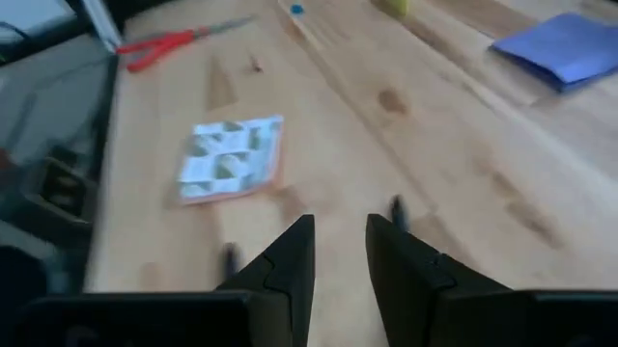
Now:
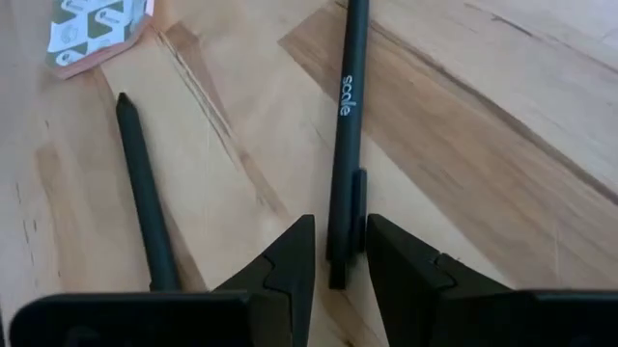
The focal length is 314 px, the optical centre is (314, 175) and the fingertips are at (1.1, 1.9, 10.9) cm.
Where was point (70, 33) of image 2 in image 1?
[197, 169]
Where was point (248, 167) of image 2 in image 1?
out of view
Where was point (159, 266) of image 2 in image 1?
out of view
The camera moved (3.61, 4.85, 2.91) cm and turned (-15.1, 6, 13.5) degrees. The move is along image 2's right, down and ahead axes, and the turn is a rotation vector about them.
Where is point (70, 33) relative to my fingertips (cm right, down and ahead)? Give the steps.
In image 1: (197, 169)
Lens distortion: small
Without the rotation = (197, 169) rotated by (15.1, -6, -13.5) degrees = (146, 117)
Parallax in y = 117 − 33 = 84 px
Pixels from centre = 117 − 175 = -58 px
Depth = (focal length × move down − pixels from centre × move ahead) ÷ parallax = (314 × 4.85 − (-58) × 2.91) ÷ 84 = (1522.9 − (-168.78)) ÷ 84 = 1691.68 ÷ 84 = 20.1 cm
Right of the camera ≈ -15.9 cm
Down from the camera ≈ -9.2 cm
Offset = (right, down, depth) − fingertips = (-15.9, -9.2, 20.1) − (1.1, 1.9, 10.9) = (-17.0, -11.1, 9.2) cm
Is that point where the fingertips would close? no
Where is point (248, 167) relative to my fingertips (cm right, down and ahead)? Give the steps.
In image 1: out of view, so can't triangulate
Depth ≈ 13.8 cm
Right of the camera = (x − centre x) × depth ÷ focal length = (248 − 314) × 13.8 ÷ 314 = -2.9 cm
Down from the camera = (y − centre y) × depth ÷ focal length = (167 − 175) × 13.8 ÷ 314 = -0.4 cm
Offset = (right, down, depth) − fingertips = (-2.9, -0.4, 13.8) − (1.1, 1.9, 10.9) = (-4.0, -2.3, 2.9) cm
Is that point where the fingertips would close? no
